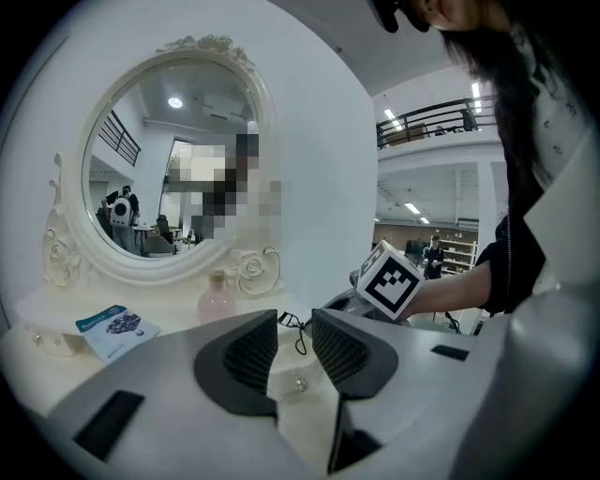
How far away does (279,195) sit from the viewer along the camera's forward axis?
1.190ft

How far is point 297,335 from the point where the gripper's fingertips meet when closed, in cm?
23.5

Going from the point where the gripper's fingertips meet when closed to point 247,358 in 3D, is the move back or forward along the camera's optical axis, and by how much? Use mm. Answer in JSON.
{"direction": "back", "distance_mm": 45}

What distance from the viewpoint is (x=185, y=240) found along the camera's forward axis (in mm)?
267

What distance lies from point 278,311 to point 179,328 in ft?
0.689

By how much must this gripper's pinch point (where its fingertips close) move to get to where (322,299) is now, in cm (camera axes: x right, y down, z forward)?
(9.1, 19.0, 44.0)

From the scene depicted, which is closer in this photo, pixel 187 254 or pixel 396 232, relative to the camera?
pixel 187 254

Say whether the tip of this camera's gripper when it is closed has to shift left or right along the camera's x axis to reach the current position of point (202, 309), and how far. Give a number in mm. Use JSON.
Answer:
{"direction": "left", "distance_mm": 182}

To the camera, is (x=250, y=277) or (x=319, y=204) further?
(x=319, y=204)

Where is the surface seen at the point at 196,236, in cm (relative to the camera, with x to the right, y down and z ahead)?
(-22.8, -0.8, 27.6)

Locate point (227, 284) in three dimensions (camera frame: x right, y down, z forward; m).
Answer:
(-0.167, 0.104, 0.302)

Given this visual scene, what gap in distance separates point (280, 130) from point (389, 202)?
14.231 ft

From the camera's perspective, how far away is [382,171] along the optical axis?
7.245ft

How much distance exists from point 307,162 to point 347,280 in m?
0.521

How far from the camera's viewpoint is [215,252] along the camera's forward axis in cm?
27.8

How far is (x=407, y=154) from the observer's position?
1711 millimetres

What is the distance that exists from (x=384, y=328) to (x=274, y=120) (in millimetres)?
470

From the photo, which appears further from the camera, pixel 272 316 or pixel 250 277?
pixel 250 277

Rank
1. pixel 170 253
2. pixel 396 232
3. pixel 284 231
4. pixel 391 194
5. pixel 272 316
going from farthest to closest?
pixel 396 232 > pixel 391 194 > pixel 284 231 > pixel 170 253 > pixel 272 316

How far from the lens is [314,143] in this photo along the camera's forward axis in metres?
0.435

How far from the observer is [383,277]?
0.148 metres

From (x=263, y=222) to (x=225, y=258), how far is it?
12.3 cm

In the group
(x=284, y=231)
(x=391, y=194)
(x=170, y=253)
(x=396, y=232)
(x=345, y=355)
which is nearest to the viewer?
(x=345, y=355)

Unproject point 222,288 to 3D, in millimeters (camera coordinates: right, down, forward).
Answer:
(-139, 88, 234)

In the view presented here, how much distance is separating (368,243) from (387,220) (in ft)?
15.199

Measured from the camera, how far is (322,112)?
433mm

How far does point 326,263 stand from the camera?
0.533m
